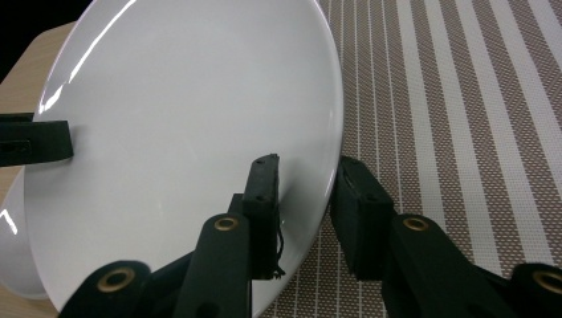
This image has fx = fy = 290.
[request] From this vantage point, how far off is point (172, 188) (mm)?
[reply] ~136 mm
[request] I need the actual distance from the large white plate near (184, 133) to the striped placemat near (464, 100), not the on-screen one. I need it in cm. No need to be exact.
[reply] ~19 cm
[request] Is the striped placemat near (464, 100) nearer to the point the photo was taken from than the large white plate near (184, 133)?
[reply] no
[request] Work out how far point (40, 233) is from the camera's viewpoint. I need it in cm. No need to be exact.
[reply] ~16 cm
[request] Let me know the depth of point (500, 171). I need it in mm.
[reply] ~171 mm
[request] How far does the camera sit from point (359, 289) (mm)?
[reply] ~166 mm
